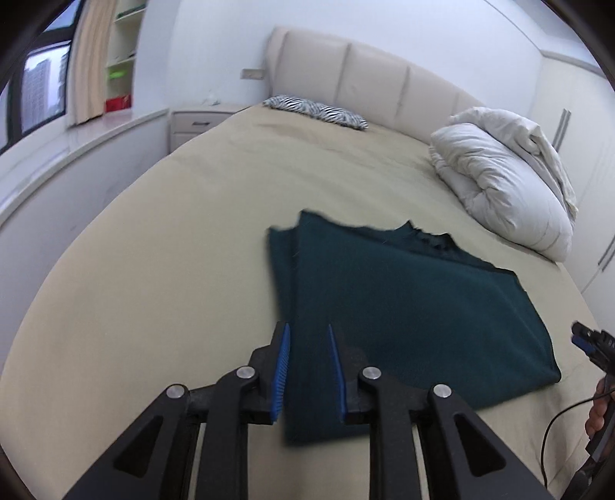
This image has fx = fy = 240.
Does the gap between the lens and the folded green cloth seen at (x=404, y=308) exceed 4.5 inches?
(a) Yes (b) No
a
the depth at point (x=346, y=358)?
(a) 4 inches (b) 2 inches
a
how about point (x=386, y=198), is it farther than 9.1 inches from the camera
(a) No (b) Yes
b
camera to point (x=468, y=352) distance pls
(a) 8 inches (b) 5 inches
a
I want to know how far point (x=268, y=407) is from the camera.
(a) 13 inches (b) 6 inches (c) 28 inches (d) 3 inches
d
